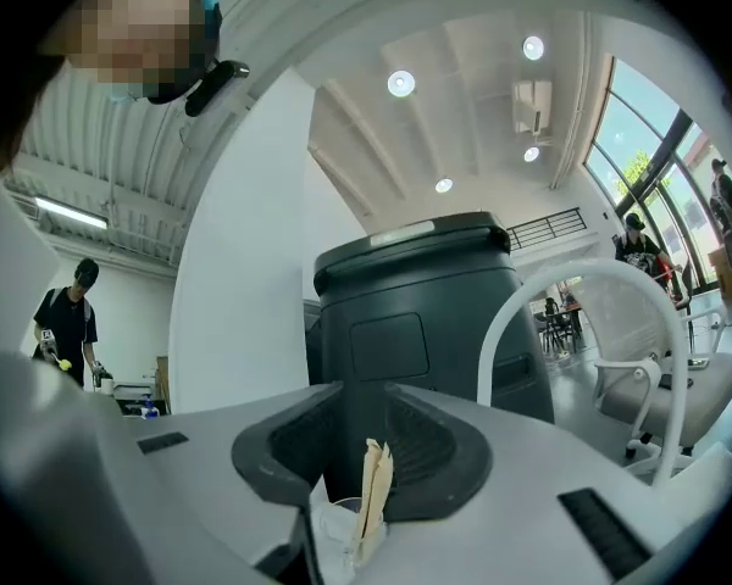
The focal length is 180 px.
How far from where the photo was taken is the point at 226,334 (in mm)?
245

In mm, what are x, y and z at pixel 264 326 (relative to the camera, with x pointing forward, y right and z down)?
(309, -187, 62)

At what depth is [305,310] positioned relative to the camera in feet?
2.56

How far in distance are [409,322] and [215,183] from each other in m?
0.48

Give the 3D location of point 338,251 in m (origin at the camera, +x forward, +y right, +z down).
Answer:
(0.389, -0.059, -0.088)

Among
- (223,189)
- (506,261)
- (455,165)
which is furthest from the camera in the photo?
(455,165)

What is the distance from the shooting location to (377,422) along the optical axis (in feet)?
1.07

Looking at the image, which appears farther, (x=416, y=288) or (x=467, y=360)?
(x=416, y=288)

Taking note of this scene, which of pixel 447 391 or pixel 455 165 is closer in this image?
pixel 447 391

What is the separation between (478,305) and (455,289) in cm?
5.6

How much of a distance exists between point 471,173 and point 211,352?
269.07 inches

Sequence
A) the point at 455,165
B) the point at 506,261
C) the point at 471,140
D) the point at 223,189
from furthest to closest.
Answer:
1. the point at 455,165
2. the point at 471,140
3. the point at 506,261
4. the point at 223,189

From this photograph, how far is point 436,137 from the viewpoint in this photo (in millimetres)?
3788

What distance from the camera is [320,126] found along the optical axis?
137.61 inches

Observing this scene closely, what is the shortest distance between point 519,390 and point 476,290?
0.22 metres

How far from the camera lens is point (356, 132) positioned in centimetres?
372.6

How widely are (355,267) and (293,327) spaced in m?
0.19

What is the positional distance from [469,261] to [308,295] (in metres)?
0.85

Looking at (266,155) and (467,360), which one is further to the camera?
(266,155)

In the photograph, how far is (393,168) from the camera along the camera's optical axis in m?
4.72

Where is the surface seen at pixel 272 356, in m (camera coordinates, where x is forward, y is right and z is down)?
(0.307, -0.171, 0.118)

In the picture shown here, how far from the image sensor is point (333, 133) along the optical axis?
3696 mm

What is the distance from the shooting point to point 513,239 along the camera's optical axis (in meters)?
4.42
